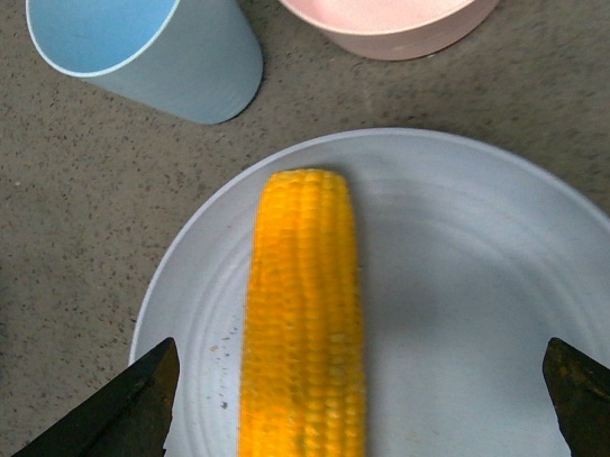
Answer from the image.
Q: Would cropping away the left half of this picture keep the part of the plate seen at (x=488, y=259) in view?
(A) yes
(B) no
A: A
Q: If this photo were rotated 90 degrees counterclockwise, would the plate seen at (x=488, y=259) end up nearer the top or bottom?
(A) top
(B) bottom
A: A
